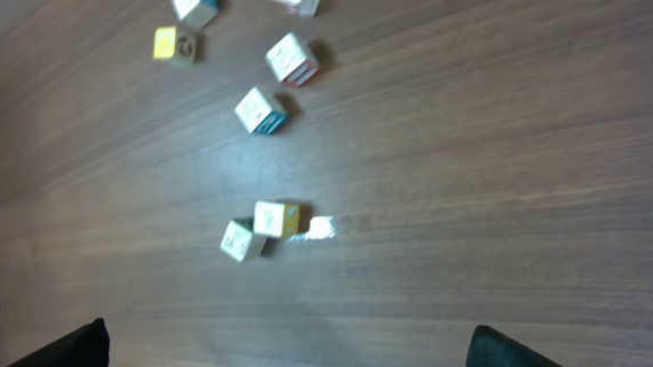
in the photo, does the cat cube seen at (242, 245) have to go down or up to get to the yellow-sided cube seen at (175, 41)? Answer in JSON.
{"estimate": "up"}
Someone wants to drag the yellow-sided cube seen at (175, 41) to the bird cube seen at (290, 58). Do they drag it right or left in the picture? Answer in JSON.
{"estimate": "right"}
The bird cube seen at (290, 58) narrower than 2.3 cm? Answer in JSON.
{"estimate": false}
